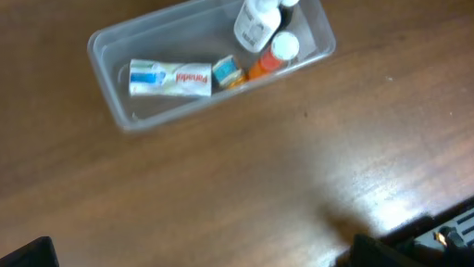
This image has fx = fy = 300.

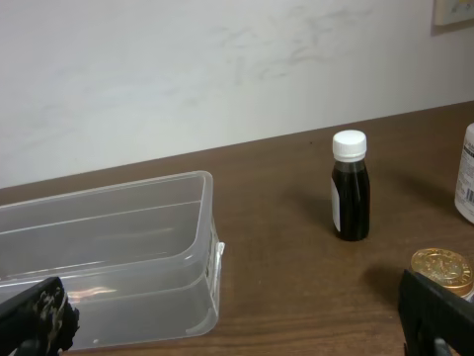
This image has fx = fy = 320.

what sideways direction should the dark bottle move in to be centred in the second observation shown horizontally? Left
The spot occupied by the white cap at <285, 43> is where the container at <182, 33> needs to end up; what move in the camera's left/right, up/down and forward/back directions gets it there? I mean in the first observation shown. 13.4 cm to the right, 5.2 cm down, 11.0 cm back
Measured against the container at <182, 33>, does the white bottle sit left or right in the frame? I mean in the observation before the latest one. Right
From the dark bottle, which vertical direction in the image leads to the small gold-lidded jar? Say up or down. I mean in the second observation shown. Down
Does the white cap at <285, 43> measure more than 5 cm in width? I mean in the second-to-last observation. No
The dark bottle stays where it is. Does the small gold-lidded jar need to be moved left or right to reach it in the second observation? Left
